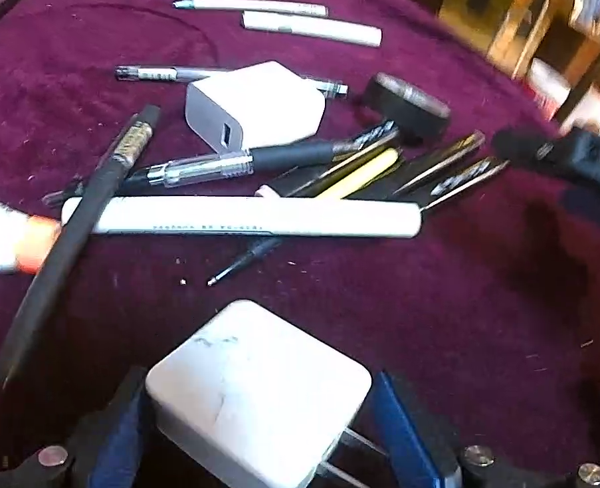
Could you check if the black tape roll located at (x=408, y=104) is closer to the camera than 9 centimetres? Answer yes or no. no
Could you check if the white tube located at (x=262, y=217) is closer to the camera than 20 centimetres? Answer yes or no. yes
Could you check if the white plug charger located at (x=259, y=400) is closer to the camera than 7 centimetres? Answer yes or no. no
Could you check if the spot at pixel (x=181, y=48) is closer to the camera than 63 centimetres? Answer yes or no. yes
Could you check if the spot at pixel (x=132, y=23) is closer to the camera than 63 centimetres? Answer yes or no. yes
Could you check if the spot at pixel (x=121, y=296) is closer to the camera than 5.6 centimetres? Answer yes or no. no
